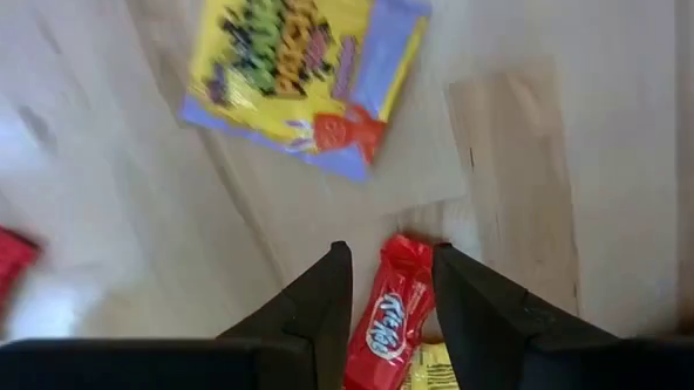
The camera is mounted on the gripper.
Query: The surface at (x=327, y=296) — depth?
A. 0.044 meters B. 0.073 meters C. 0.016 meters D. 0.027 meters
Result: B. 0.073 meters
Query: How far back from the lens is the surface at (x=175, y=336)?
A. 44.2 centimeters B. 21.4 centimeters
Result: B. 21.4 centimeters
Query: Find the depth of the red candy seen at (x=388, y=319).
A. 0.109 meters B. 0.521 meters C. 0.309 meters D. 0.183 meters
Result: D. 0.183 meters
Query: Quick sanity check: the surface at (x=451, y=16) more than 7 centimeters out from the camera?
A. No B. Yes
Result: B. Yes
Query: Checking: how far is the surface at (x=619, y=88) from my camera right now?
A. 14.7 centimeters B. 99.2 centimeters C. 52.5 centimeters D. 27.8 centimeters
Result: A. 14.7 centimeters
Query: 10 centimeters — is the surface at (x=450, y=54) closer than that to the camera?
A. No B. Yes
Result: A. No
